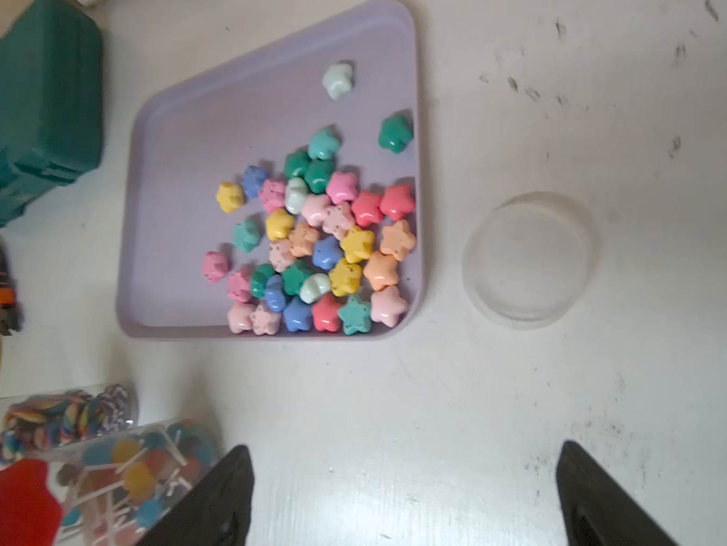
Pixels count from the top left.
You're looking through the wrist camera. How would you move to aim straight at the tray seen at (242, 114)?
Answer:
13.7 centimetres left and 5.6 centimetres up
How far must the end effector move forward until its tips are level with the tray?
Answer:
roughly 27.2 centimetres
